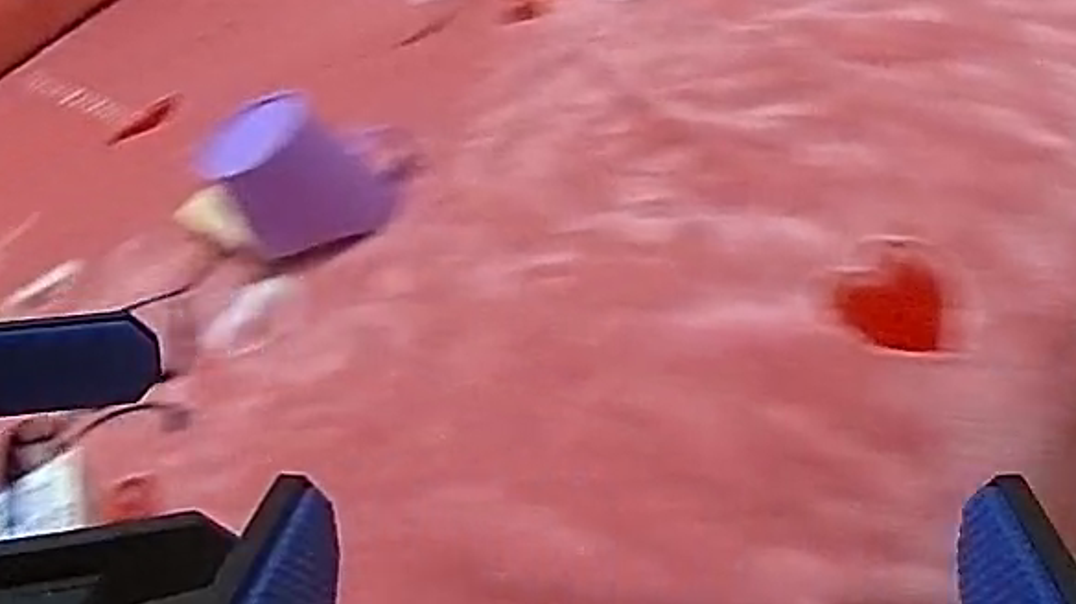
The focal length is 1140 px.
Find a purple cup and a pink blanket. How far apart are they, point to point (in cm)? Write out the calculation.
Purple cup: pixel (304, 186), depth ≈ 47.5 cm
Pink blanket: pixel (909, 54), depth ≈ 47.6 cm
Difference across the image ≈ 26.5 cm
Depth difference = 47.6 − 47.5 = 0.1 cm
Straight-line distance = √(difference across the image² + depth difference²) = √(26.5² + 0.1²) = 26.5 cm
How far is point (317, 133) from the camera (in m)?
0.478
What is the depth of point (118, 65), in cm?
85.9
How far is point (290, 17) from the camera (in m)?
0.784
